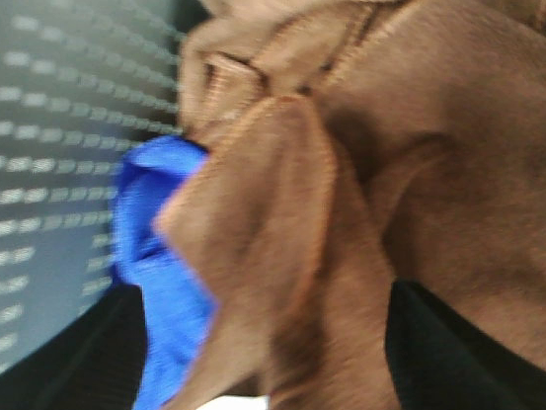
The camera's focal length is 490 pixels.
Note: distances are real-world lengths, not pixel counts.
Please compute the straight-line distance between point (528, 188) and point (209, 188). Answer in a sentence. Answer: The distance is about 104 mm.
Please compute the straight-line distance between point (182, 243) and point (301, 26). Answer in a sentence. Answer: The distance is about 90 mm.
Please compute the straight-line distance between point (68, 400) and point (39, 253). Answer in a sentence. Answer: The distance is about 105 mm.
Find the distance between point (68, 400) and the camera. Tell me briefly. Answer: Roughly 78 mm.
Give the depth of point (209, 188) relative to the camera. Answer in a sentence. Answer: Its depth is about 165 mm.
